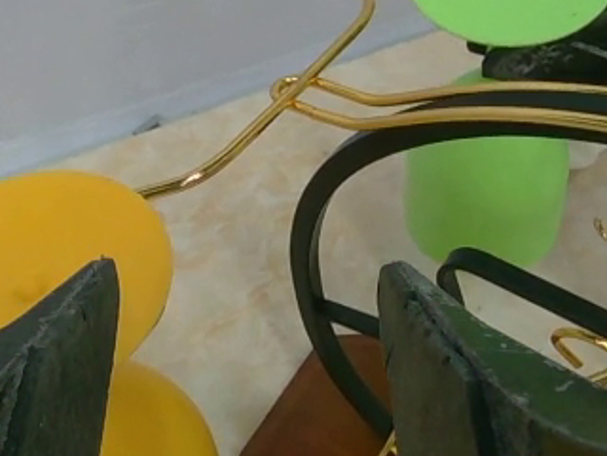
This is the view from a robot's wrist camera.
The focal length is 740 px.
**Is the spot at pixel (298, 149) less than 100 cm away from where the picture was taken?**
Yes.

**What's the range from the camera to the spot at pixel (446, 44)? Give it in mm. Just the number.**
637

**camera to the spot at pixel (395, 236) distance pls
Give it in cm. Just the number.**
51.7

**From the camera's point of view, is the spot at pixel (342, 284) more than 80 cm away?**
No.

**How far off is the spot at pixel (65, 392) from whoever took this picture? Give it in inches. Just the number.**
4.2

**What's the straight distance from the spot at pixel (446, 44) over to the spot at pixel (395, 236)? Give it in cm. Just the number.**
21.1

